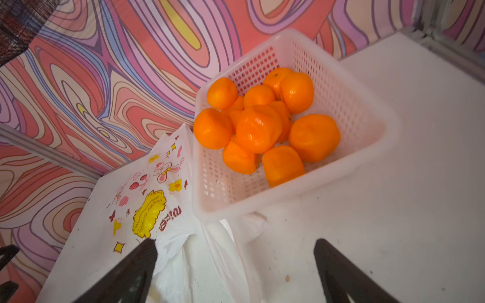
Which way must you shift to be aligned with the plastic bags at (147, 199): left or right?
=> left
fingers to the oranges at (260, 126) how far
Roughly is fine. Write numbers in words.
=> twenty centimetres
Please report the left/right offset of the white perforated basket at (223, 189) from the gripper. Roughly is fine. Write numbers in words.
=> two centimetres to the left
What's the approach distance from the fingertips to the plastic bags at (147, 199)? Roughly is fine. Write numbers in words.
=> twenty-five centimetres
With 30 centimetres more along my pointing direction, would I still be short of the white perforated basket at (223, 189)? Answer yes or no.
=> no
